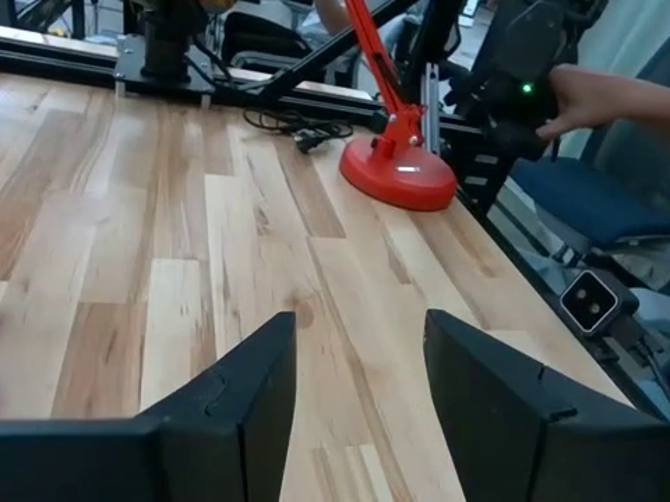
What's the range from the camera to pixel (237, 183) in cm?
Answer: 47
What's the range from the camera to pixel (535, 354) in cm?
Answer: 38
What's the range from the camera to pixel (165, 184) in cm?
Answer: 44
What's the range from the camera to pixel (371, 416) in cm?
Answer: 29
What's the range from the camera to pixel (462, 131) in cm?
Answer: 76
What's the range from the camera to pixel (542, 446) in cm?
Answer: 6
